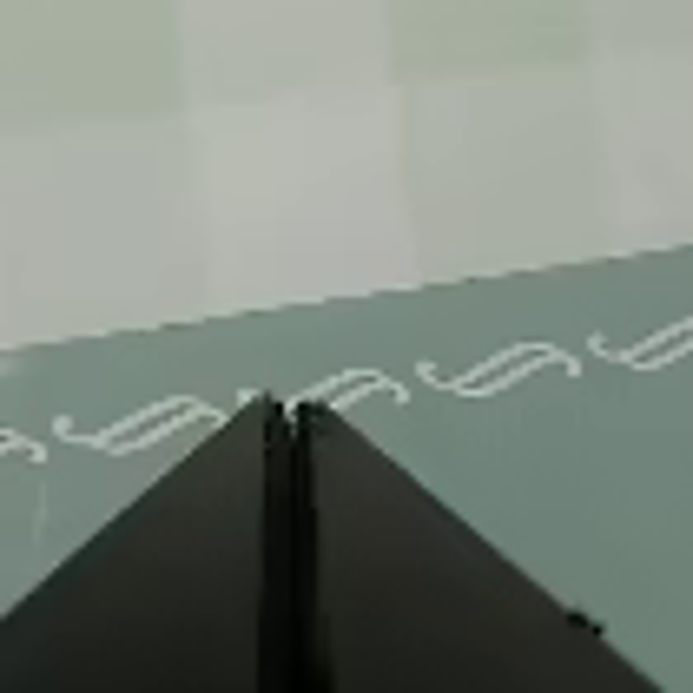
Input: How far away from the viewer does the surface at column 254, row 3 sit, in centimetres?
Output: 29.0 cm
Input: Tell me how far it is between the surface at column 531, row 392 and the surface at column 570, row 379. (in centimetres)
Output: 0.8 cm
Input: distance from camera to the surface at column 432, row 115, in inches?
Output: 11.8 in
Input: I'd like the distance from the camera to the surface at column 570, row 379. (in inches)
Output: 12.4 in
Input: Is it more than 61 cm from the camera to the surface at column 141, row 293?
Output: no
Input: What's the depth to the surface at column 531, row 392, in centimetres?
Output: 31.4 cm
